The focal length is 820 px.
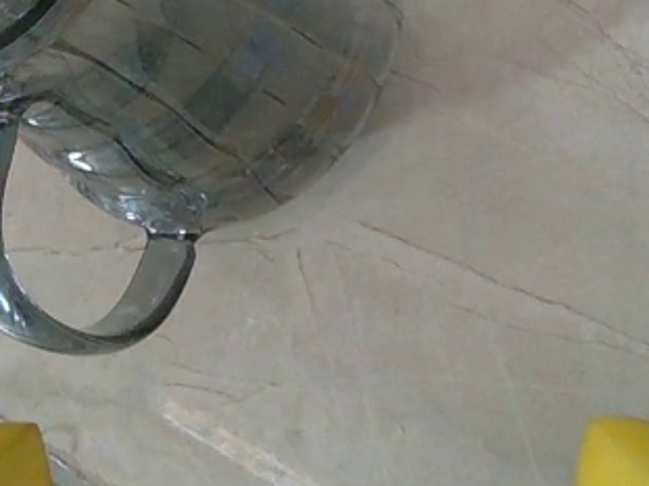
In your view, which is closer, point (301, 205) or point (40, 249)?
point (301, 205)

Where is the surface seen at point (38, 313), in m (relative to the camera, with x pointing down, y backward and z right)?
(0.013, -0.154, -0.054)

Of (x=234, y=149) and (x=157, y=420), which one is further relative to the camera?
(x=157, y=420)

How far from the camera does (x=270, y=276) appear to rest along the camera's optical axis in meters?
0.21

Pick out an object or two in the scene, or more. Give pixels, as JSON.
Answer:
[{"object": "ribbed glass server", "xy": [224, 51]}]

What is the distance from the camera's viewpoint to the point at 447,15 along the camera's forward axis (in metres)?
0.20

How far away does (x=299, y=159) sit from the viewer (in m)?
0.18

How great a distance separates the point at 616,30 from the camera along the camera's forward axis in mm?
181

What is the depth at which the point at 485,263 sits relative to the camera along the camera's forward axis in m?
0.19

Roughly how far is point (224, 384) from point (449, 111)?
0.293 feet

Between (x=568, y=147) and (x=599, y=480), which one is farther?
(x=568, y=147)

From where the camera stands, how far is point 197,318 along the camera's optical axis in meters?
0.22

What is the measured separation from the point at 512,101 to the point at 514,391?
0.07m

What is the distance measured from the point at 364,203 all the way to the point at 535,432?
0.212ft

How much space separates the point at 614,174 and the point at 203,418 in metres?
0.12

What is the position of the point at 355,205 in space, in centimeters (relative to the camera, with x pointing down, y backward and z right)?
(-1.0, -20.4, 0.8)

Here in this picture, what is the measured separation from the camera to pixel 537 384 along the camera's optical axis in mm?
182

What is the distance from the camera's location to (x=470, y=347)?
188mm
